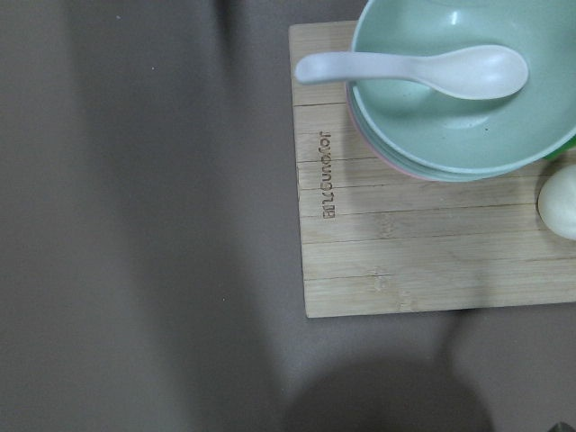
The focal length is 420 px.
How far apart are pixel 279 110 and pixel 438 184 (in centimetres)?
14.6

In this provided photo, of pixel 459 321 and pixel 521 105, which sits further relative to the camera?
pixel 459 321

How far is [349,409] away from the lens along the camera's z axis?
14.69 inches

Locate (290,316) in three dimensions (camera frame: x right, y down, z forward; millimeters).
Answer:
(1, 89, 366)

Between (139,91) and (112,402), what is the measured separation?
0.28m

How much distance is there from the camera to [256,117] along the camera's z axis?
0.35 meters

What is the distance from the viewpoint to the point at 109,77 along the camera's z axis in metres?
0.35

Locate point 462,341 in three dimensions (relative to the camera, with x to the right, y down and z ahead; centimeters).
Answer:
(15.2, 11.2, 36.6)

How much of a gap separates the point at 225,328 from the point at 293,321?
61 mm

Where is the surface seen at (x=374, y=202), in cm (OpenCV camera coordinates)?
(7.1, -1.0, 34.3)

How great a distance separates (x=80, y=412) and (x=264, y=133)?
11.87 inches

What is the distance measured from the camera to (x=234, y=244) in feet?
1.18

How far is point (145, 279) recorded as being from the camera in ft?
1.20

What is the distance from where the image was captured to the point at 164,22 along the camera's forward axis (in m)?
0.34

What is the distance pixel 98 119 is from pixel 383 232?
25.9 cm

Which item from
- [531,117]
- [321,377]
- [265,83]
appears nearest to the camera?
[531,117]

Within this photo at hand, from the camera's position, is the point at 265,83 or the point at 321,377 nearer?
the point at 265,83

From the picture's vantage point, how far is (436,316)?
14.33 inches

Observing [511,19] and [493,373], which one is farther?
[493,373]

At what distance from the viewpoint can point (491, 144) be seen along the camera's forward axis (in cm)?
26.1

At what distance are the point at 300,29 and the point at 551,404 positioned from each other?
0.39 metres

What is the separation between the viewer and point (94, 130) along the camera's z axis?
35.3 centimetres

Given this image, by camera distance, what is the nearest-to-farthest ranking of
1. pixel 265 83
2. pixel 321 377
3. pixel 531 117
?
pixel 531 117, pixel 265 83, pixel 321 377
